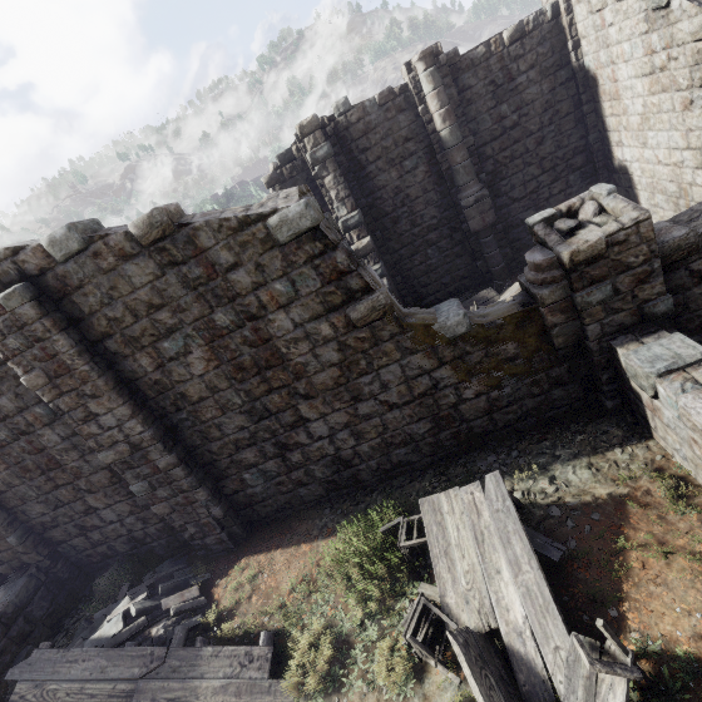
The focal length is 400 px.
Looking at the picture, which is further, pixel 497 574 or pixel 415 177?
pixel 415 177

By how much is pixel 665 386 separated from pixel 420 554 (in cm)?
436

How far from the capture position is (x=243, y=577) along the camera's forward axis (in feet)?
27.8

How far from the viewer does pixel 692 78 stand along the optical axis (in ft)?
28.1

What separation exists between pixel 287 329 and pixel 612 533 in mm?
5843

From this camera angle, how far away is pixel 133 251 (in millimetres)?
6667

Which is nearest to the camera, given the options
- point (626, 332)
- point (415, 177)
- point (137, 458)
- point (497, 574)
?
point (497, 574)

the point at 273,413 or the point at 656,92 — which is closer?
the point at 273,413

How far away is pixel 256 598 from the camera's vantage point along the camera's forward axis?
25.7 feet

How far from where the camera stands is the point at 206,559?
9.37 m

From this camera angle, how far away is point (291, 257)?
6.60 metres

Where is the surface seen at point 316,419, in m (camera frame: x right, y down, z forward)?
(-0.68, 1.35, 8.15)

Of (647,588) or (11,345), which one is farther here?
(11,345)

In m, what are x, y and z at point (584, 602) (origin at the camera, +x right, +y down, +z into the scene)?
(2.96, 3.16, 5.16)

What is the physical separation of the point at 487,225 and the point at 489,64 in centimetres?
515

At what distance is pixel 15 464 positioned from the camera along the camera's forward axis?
358 inches

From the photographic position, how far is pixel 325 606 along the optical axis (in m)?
6.94

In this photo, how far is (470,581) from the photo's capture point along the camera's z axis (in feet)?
18.3

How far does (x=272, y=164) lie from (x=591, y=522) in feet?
46.5

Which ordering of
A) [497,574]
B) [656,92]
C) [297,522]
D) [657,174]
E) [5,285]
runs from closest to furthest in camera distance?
[497,574] → [5,285] → [297,522] → [656,92] → [657,174]

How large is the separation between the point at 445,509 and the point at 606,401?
369cm

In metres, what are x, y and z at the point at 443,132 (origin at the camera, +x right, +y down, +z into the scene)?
(3.16, -7.49, 13.23)

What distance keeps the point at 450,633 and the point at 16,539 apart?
10.2m
